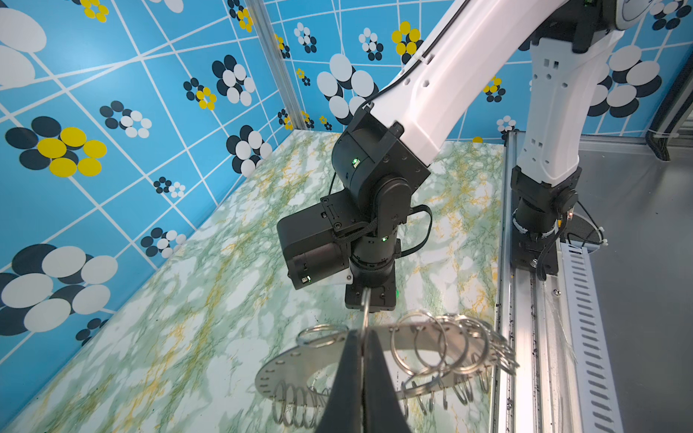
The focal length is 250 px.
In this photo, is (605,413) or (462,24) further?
(605,413)

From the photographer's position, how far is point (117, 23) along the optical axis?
477mm

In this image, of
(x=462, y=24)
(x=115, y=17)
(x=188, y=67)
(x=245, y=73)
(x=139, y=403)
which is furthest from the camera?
(x=245, y=73)

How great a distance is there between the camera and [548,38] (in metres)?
0.244

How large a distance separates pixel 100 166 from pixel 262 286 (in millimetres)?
379

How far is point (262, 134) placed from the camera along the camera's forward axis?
0.839m

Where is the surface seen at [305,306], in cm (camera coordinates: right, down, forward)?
(-7.3, 15.5, 47.5)

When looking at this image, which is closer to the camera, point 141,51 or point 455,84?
point 455,84

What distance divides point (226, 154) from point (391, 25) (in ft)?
1.842

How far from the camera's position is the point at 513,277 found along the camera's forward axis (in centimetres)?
43.0

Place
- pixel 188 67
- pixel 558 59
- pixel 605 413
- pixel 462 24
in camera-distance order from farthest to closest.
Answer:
pixel 188 67
pixel 605 413
pixel 558 59
pixel 462 24

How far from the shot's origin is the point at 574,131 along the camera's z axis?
29.9cm

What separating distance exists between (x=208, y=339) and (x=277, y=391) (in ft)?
1.351

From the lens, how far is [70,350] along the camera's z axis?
51.9 centimetres

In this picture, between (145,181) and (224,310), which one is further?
(145,181)

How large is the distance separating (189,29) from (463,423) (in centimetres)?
88.3

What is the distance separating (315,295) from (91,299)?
448 mm

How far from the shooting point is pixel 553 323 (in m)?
0.372

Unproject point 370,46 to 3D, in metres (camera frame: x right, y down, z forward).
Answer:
(0.069, -0.451, 0.682)

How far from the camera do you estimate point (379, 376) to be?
0.072m

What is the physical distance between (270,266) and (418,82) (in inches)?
18.16

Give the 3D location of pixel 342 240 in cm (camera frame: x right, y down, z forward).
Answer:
(-0.3, 2.0, 23.9)

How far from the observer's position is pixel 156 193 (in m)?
0.592
